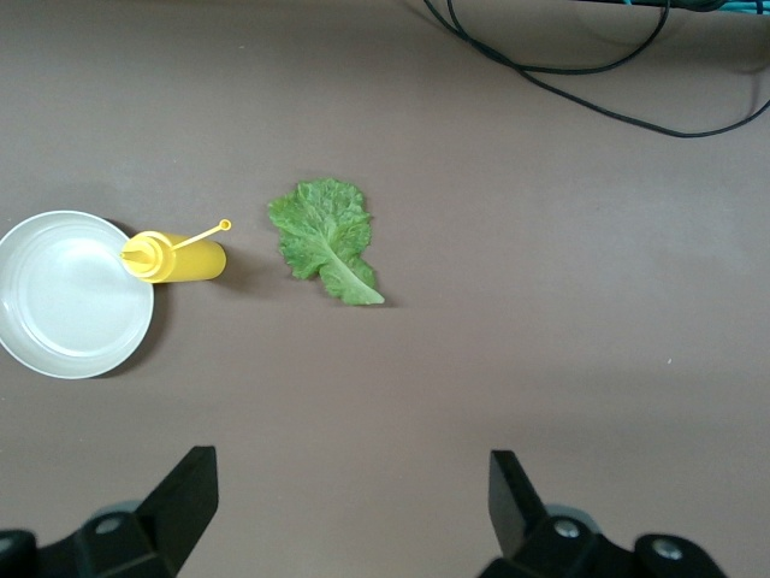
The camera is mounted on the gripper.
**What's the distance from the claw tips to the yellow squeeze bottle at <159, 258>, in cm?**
32.8

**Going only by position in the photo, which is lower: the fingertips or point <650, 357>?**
the fingertips

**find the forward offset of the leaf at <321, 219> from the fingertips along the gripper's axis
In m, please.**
0.395

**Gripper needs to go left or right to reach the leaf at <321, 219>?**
left

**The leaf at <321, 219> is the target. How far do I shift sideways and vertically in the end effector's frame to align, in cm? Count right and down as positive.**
(-6.3, -9.8)

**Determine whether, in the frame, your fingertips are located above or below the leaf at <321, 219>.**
below

